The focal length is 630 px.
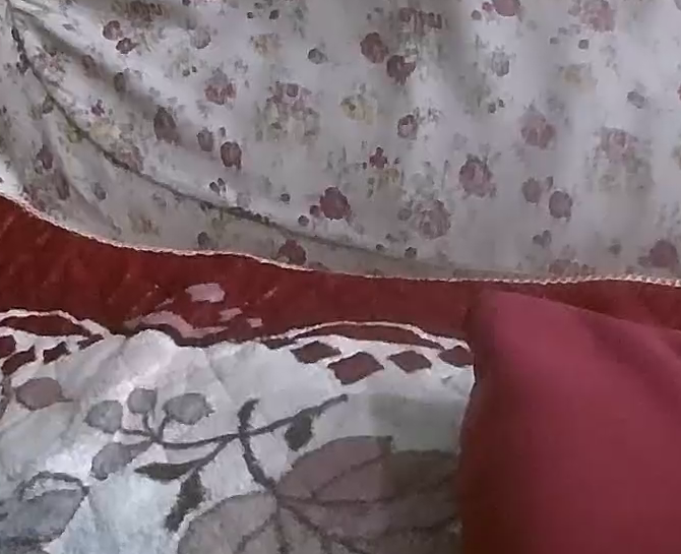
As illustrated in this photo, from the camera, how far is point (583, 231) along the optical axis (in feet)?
1.479

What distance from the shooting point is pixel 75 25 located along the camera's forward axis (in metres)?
0.539

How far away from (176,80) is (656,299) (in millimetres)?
430

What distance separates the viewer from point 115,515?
0.867 ft

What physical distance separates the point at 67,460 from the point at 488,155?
1.158 ft

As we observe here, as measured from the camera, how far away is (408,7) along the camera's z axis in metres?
0.469

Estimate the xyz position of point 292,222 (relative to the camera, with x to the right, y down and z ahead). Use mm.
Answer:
(-39, -44, 497)

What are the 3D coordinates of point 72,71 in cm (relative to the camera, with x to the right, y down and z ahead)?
(-25.2, -20.0, 52.9)

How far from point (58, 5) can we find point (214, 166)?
0.266m

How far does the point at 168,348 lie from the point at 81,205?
227 mm

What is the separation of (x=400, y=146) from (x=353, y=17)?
0.403 feet

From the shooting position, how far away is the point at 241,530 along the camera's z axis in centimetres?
25.4

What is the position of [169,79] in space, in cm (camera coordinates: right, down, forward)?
(-15.0, -17.4, 51.3)

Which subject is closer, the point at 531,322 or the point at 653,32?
the point at 531,322

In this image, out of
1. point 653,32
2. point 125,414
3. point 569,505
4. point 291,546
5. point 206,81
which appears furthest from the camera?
point 206,81

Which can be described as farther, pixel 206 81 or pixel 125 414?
pixel 206 81

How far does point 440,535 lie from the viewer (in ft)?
0.799

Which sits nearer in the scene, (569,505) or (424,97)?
(569,505)

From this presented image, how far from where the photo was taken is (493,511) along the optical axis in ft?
0.631

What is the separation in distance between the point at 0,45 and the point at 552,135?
21.14 inches

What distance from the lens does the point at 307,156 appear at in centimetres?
48.6

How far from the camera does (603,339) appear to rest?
0.256 metres

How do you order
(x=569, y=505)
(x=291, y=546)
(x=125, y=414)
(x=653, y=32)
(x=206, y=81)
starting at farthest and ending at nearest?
1. (x=206, y=81)
2. (x=653, y=32)
3. (x=125, y=414)
4. (x=291, y=546)
5. (x=569, y=505)
